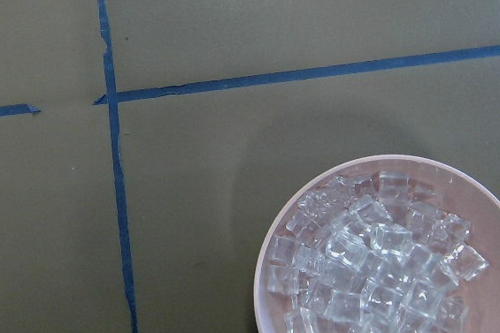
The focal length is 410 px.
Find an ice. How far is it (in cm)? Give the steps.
Position in the image: (467, 262)
Endpoints: (454, 250), (477, 274)
Size in the image = sqrt((477 - 454)**2 + (274 - 250)**2) = 33 px
Real size ~ 2.6 cm
Depth = focal length * real size / size in the image = 410 * 2.6 / 33 = 32.3 cm
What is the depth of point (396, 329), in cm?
33.2
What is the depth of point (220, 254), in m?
0.40
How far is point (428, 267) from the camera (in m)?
0.33
